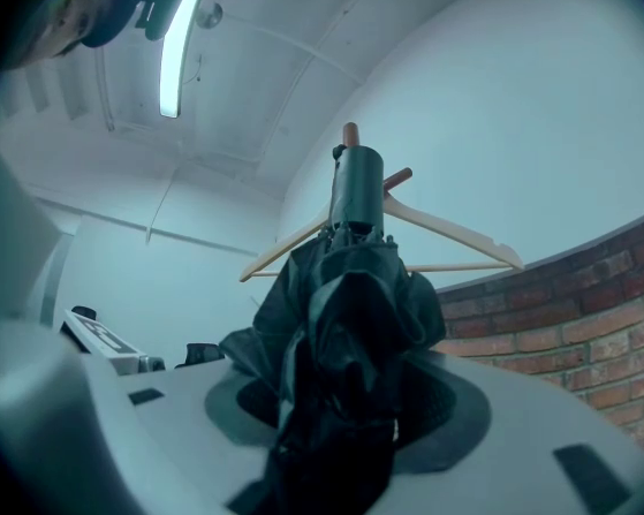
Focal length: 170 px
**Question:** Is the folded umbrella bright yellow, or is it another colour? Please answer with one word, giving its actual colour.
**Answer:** Black

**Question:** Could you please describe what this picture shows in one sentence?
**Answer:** A folded dark umbrella stands in front of a light wooden clothes hanger in a room with white walls, a partly brick wall and a lit ceiling light.

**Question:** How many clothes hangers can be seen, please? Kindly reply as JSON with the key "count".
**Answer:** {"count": 1}

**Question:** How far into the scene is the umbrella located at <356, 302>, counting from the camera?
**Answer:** 0.07 metres

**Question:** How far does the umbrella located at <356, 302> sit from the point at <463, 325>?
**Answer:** 0.52 metres

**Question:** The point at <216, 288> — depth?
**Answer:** 1.66 metres

